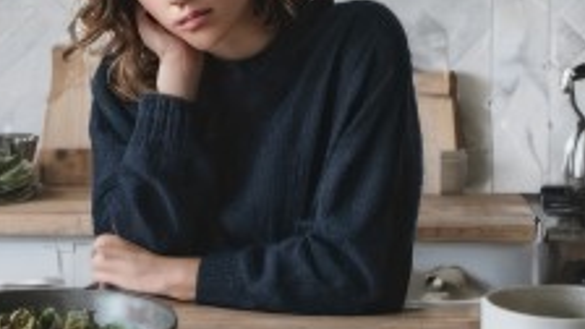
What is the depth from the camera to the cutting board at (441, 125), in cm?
306.2
